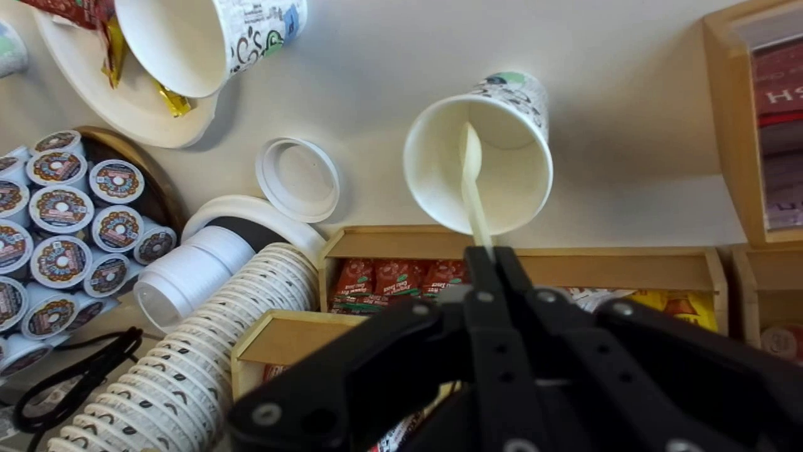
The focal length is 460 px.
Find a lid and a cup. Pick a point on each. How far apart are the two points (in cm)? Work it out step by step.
Lid: at (297, 171), depth ≈ 46.8 cm
Cup: at (503, 107), depth ≈ 24.4 cm
Gap in the image plane ≈ 16.2 cm
Depth gap = 46.8 - 24.4 = 22.4 cm
Straight-line distance = sqrt(gap in the image plane^2 + depth gap^2) = sqrt(16.2^2 + 22.4^2) = 27.6 cm
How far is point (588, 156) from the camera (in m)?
0.354
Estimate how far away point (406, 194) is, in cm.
43.6
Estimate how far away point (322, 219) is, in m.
0.469
